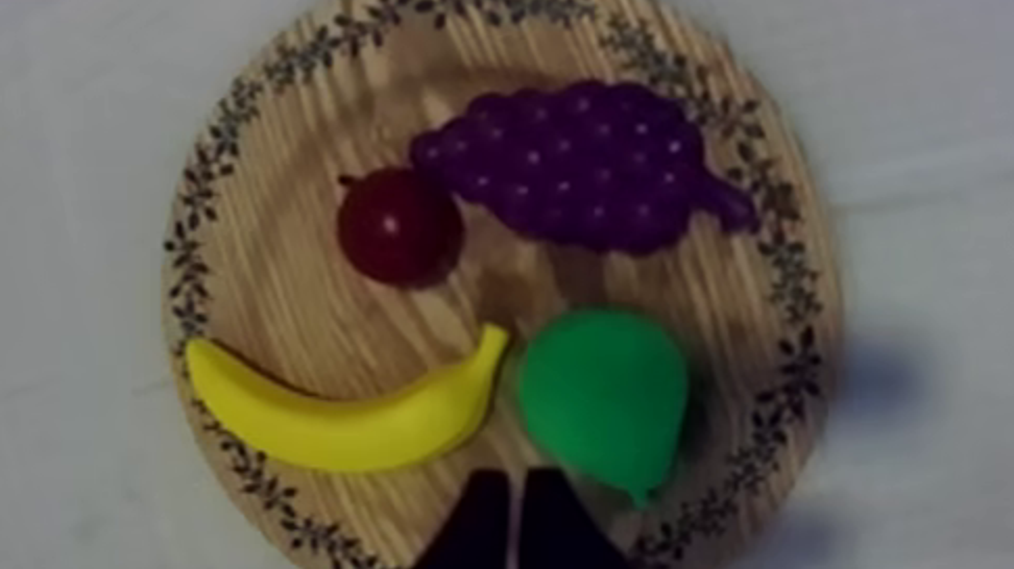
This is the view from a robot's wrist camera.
The small red fruit has a width of 5 cm.
